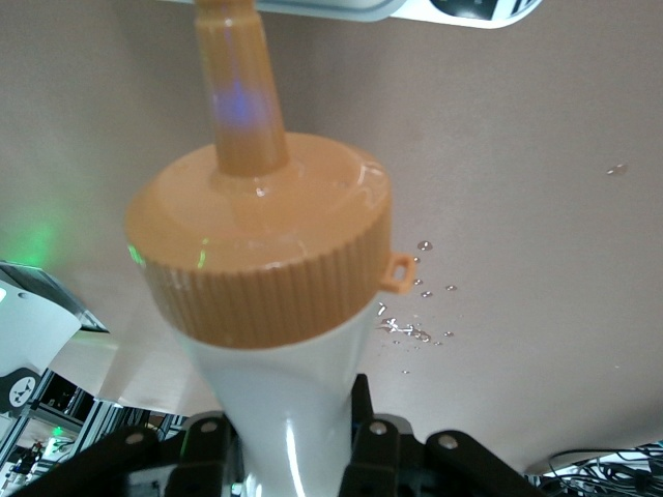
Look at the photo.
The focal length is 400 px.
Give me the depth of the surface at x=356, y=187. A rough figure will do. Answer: about 8 centimetres
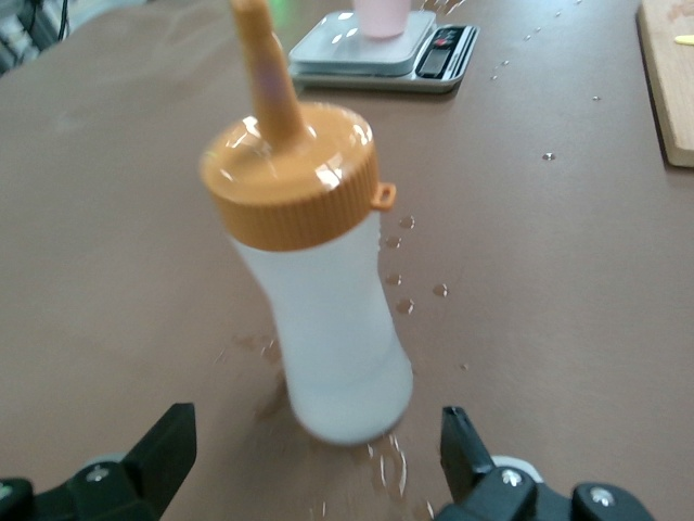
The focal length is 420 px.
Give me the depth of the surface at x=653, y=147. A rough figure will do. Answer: about 35 centimetres
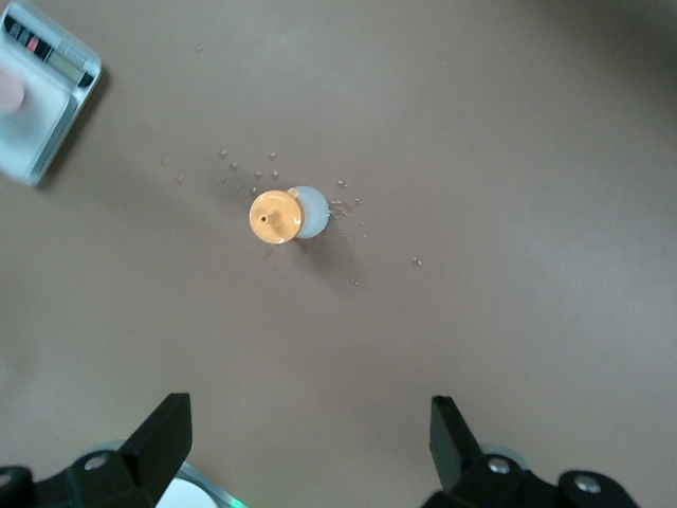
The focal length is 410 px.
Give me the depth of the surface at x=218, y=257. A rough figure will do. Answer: about 58 centimetres
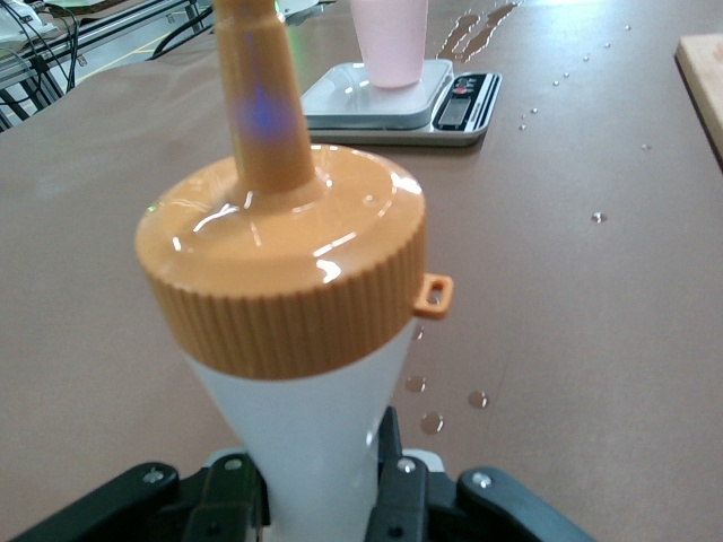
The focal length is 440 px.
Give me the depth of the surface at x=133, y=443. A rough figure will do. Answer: about 23 centimetres
